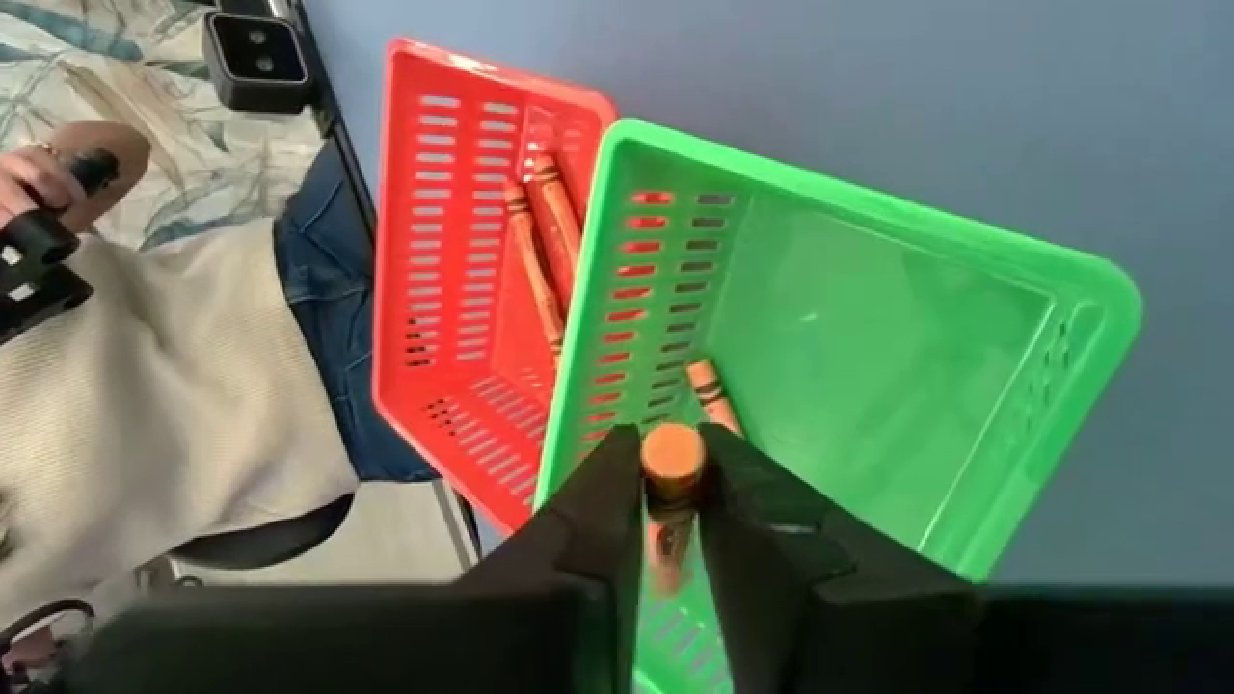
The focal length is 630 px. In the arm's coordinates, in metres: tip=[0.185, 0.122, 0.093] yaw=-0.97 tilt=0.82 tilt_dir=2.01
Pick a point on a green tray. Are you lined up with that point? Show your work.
Green tray: at (914, 336)
Where the gripper would land if it went straight down: (900, 356)
Gap right in the image ≈ 0.003 m
Gap up in the image ≈ 0.006 m
Image right, in the arm's axes = (cos(yaw), sin(yaw)) = (cos(-0.97), sin(-0.97)) = (0.565, -0.825)
Image up, in the arm's axes = (-sin(yaw), cos(yaw)) = (0.825, 0.565)
Move = gap right × image right + gap up × image up = 0.003 × (0.565, -0.825) + 0.006 × (0.825, 0.565) = (0.007, 0.001) m
New position = tip + move = (0.185, 0.122) + (0.007, 0.001) = (0.192, 0.123) m
Length of the move = √(0.007² + 0.001²) = 0.007 m
Lined up (within 0.02 m)? 0.007 < 0.02, so yes
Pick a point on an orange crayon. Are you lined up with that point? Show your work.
Orange crayon: at (675, 452)
Where the gripper would land if it went straight down: (900, 356)
Gap right in the image ≈ 0.009 m, ignoring height (the point only appears left of the landing spot because of the viewpoint)
Gap up in the image ≈ 0.006 m, ignoring height (the point only appears below the landing spot because of the viewpoint)
Image right, in the arm's axes = (cos(yaw), sin(yaw)) = (cos(-0.97), sin(-0.97)) = (0.565, -0.825)
Image up, in the arm's axes = (-sin(yaw), cos(yaw)) = (0.825, 0.565)
Move = gap right × image right + gap up × image up = 0.009 × (0.565, -0.825) + 0.006 × (0.825, 0.565) = (0.010, -0.004) m
New position = tip + move = (0.185, 0.122) + (0.010, -0.004) = (0.195, 0.118) m
Length of the move = √(0.010² + (-0.004)²) = 0.011 m
Lined up (within 0.02 m)? 0.011 < 0.02, so yes
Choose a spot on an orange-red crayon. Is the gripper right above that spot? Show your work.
Orange-red crayon: at (700, 369)
Where the gripper would land if it went straight down: (900, 356)
Gap right in the image ≈ -0.061 m
Gap up in the image ≈ -0.014 m
Image right, in the arm's axes = (cos(yaw), sin(yaw)) = (cos(-0.97), sin(-0.97)) = (0.565, -0.825)
Image up, in the arm's axes = (-sin(yaw), cos(yaw)) = (0.825, 0.565)
Move = gap right × image right + gap up × image up = -0.061 × (0.565, -0.825) + (-0.014) × (0.825, 0.565) = (-0.046, 0.042) m
New position = tip + move = (0.185, 0.122) + (-0.046, 0.042) = (0.139, 0.164) m
Length of the move = √((-0.046)² + 0.042²) = 0.062 m
Lined up (within 0.02 m)? 0.062 ≥ 0.02, so no
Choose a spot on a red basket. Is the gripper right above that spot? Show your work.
Red basket: at (465, 373)
Where the gripper would land if it went straight down: (900, 356)
Gap right in the image ≈ -0.187 m
Gap up in the image ≈ -0.040 m
Image right, in the arm's axes = (cos(yaw), sin(yaw)) = (cos(-0.97), sin(-0.97)) = (0.565, -0.825)
Image up, in the arm's axes = (-sin(yaw), cos(yaw)) = (0.825, 0.565)
Move = gap right × image right + gap up × image up = -0.187 × (0.565, -0.825) + (-0.040) × (0.825, 0.565) = (-0.139, 0.132) m
New position = tip + move = (0.185, 0.122) + (-0.139, 0.132) = (0.046, 0.254) m
Length of the move = √((-0.139)² + 0.132²) = 0.192 m
Lined up (within 0.02 m)? 0.192 ≥ 0.02, so no
